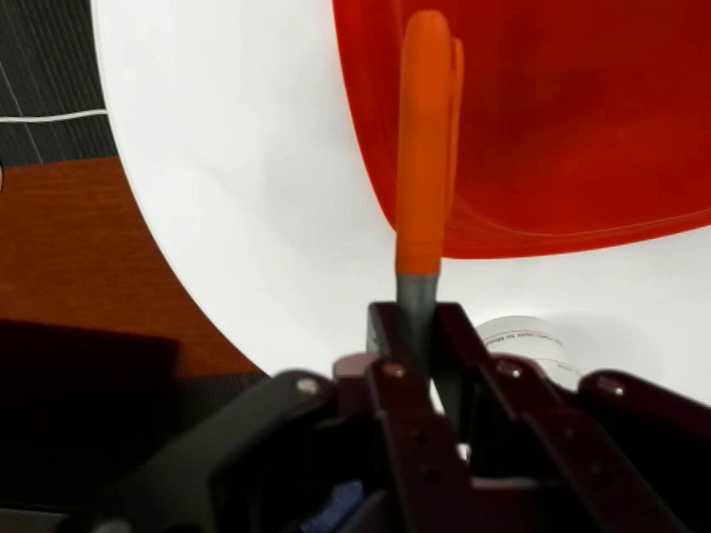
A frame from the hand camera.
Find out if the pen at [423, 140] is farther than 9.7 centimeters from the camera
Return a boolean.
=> True
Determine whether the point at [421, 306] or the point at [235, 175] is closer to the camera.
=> The point at [421, 306]
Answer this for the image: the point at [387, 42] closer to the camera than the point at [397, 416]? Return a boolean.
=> False
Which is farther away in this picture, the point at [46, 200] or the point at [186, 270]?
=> The point at [46, 200]
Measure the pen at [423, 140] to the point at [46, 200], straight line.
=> Approximately 119.7 centimeters
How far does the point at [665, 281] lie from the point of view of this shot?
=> Approximately 37.9 centimeters
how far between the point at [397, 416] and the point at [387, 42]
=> Approximately 21.1 centimeters
